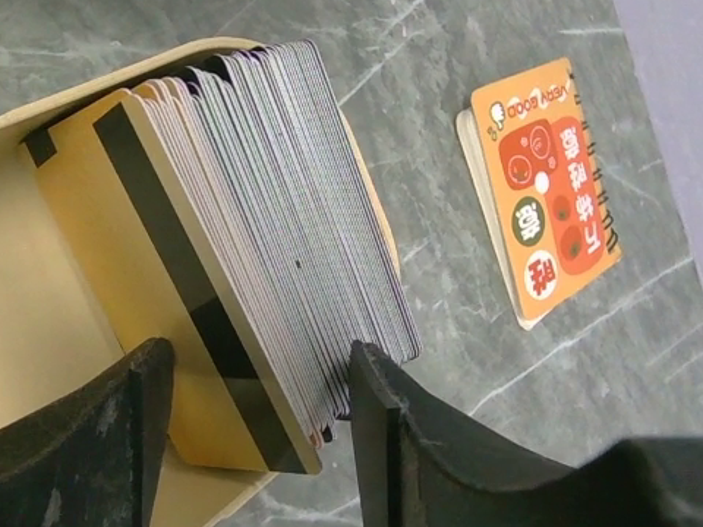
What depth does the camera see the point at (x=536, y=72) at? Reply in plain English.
In this image, the depth of the point at (x=536, y=72) is roughly 29.5 centimeters.
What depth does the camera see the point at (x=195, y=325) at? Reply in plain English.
In this image, the depth of the point at (x=195, y=325) is roughly 14.6 centimeters.
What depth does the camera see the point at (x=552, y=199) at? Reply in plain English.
In this image, the depth of the point at (x=552, y=199) is roughly 30.1 centimeters.
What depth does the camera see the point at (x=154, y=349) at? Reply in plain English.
In this image, the depth of the point at (x=154, y=349) is roughly 13.8 centimeters.
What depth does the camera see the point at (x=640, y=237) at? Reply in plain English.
In this image, the depth of the point at (x=640, y=237) is roughly 38.1 centimeters.
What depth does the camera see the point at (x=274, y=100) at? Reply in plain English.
In this image, the depth of the point at (x=274, y=100) is roughly 14.6 centimeters.
